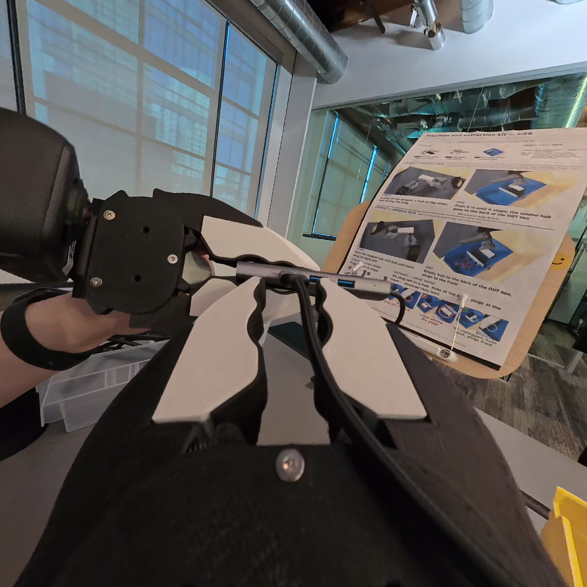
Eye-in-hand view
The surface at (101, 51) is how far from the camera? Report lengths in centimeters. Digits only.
199
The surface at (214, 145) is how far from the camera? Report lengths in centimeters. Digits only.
288
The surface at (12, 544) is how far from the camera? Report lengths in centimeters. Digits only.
19
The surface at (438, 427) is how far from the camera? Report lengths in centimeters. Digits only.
6
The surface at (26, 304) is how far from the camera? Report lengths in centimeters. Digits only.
20
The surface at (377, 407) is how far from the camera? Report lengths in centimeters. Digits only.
7
